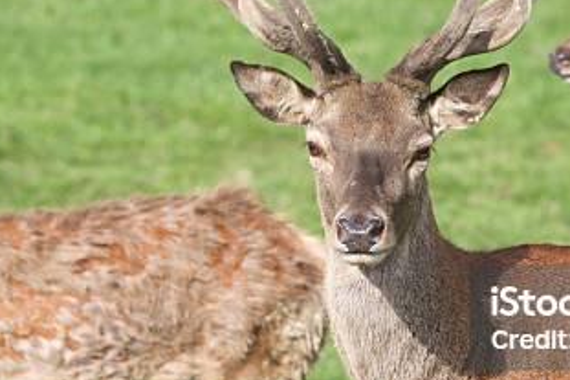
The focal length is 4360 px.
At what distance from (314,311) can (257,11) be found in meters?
3.56

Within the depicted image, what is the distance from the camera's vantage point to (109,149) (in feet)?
94.1

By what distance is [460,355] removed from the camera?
1167cm

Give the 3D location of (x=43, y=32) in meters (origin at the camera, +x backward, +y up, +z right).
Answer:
(-33.26, 1.20, -1.84)

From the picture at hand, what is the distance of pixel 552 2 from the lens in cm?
3469

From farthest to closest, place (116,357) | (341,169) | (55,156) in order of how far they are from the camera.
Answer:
(55,156) > (116,357) > (341,169)

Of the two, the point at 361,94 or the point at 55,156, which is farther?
the point at 55,156

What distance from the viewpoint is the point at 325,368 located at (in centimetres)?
2133

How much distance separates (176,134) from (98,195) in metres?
2.48

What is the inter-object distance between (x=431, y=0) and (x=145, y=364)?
2014cm

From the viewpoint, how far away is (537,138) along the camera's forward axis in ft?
96.5

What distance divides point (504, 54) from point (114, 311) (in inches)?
693

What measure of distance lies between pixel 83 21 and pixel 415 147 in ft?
74.0

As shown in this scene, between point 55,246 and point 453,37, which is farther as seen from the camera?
point 55,246

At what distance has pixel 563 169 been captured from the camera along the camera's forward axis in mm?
27955

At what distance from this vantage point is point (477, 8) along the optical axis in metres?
12.1

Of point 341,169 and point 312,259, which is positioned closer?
point 341,169

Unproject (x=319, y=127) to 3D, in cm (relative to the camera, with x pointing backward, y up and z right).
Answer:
(-1159, 17, 9)

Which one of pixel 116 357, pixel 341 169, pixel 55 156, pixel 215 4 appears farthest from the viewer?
pixel 215 4

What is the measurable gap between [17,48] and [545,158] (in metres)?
5.22

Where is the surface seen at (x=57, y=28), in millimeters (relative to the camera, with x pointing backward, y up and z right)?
(-33509, 1238, -1745)

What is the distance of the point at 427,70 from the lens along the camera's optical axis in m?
11.8

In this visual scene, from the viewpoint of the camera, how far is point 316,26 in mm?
11837
